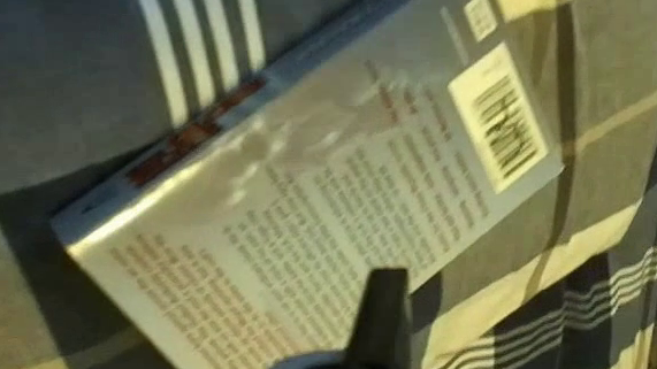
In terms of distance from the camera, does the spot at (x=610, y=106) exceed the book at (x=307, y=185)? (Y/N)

Y

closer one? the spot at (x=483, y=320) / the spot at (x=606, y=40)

the spot at (x=606, y=40)

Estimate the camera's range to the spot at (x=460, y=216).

~373 mm

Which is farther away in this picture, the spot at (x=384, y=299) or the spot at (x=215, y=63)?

the spot at (x=215, y=63)

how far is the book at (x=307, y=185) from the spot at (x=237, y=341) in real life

~70 mm

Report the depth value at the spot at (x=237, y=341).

~342 mm

